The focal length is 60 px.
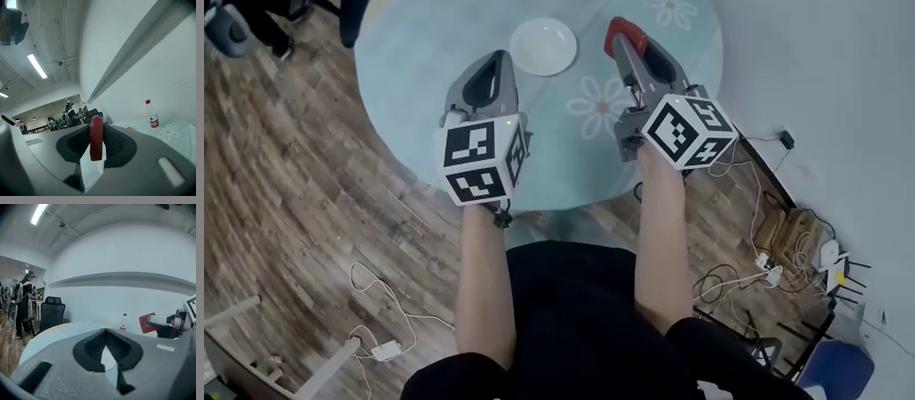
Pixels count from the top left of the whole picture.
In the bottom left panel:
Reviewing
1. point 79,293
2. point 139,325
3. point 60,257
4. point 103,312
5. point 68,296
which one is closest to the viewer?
point 139,325

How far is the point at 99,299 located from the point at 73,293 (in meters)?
0.709

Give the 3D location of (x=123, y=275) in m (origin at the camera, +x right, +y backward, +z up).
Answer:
(0.367, -0.737, 0.385)

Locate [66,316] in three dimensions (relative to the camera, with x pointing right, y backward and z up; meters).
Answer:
(-0.847, -1.435, -0.393)

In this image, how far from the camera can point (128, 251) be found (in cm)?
59.9

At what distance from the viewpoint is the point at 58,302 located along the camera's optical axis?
3.710 feet

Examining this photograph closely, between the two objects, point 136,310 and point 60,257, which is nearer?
point 136,310

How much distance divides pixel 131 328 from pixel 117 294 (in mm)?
547

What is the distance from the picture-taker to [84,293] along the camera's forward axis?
1.134 meters

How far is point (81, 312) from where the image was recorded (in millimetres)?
1162

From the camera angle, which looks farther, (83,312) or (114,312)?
(83,312)

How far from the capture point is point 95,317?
1.000 m

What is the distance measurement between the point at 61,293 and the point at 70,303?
0.619 meters

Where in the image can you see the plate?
(108,359)

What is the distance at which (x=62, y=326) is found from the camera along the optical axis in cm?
58.1

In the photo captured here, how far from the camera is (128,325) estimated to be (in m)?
0.737

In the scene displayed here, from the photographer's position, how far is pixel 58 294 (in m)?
1.697

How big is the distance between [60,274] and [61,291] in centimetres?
50.0
